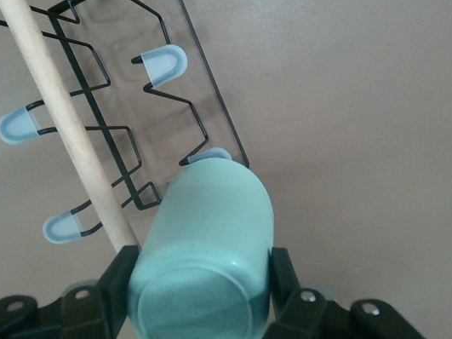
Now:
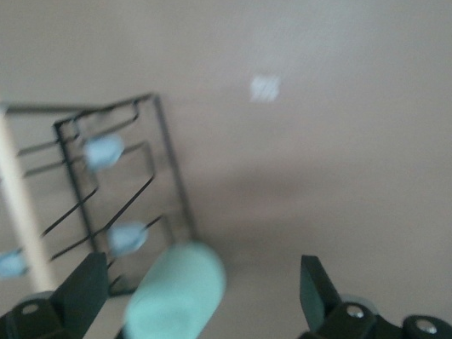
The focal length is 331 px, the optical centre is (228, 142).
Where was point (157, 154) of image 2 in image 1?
[176, 34]
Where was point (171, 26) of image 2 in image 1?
out of view
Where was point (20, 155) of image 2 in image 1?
[15, 58]
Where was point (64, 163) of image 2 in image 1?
[68, 59]
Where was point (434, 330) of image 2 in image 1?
on the gripper
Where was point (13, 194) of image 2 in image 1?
[8, 0]
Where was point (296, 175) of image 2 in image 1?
[341, 29]
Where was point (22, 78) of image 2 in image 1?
out of view
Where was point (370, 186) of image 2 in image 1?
[430, 28]
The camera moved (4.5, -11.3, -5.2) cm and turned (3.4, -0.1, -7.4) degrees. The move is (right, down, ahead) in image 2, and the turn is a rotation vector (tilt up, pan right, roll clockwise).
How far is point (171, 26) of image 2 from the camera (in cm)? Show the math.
Same point in image 1: out of view, so can't triangulate
Depth by eye ~ 37.4 cm
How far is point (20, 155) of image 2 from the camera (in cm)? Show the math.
Same point in image 1: (15, 58)
Lens distortion: small
Without the rotation = (15, 58) rotated by (-3.4, 0.1, 7.4) degrees = (30, 53)
Parallax in y = 53 - 155 = -102 px
Pixels from centre = 53 - 142 = -89 px
Depth = (focal length * move down - pixels from centre * move ahead) / parallax = (331 * (-11.3) - (-89) * (-5.2)) / (-102) = (-3740.3 - 462.8) / (-102) = -4203.1 / (-102) = 41.2 cm
